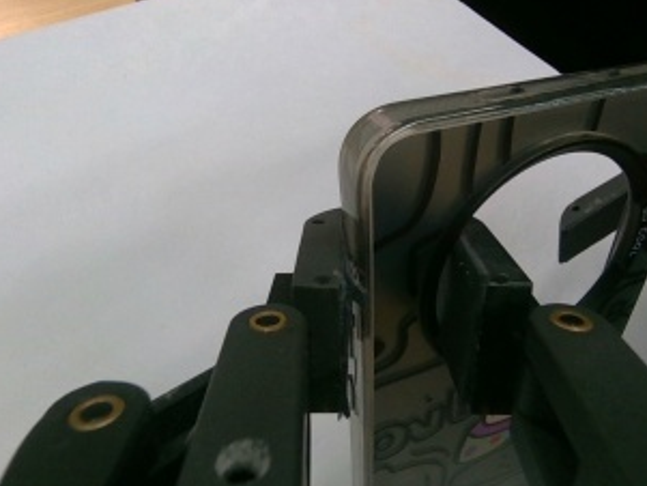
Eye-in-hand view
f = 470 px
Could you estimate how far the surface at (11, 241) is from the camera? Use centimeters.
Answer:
22.8cm
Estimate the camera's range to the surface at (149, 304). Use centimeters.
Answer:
22.8cm
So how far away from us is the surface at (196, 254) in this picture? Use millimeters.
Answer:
248mm
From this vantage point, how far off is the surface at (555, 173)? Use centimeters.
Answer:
35.9cm
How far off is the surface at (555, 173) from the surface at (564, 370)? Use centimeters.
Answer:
34.3cm
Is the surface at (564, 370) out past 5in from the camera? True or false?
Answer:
False
